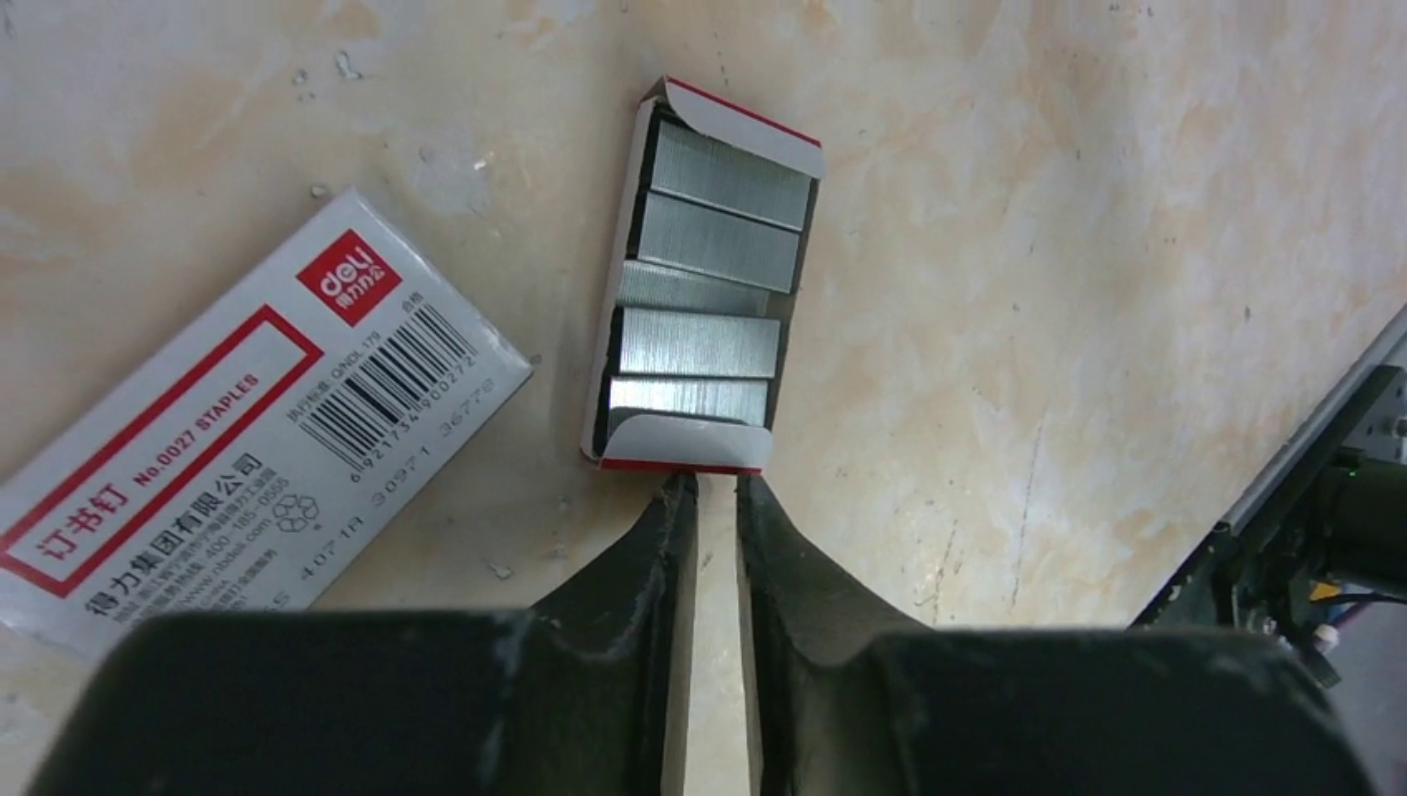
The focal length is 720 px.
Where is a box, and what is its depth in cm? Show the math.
Position in the image: (226, 480)
Opposite edges: (149, 360), (336, 574)
Size in the image = sqrt((336 - 149)**2 + (574 - 360)**2) = 284 px
True size ~ 3.9 cm
Distance = focal length * true size / size in the image = 720 * 3.9 / 284 = 9.9 cm
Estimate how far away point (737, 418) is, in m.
0.145
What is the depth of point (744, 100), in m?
0.146
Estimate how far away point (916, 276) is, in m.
0.182
